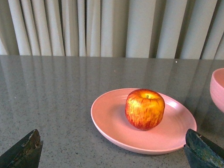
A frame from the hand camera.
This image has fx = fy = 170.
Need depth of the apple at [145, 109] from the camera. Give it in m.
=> ~0.289 m.
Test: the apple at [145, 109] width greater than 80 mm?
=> Nope.
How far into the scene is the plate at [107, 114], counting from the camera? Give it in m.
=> ~0.360 m.
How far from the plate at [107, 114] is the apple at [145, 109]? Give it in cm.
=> ~9.3 cm.
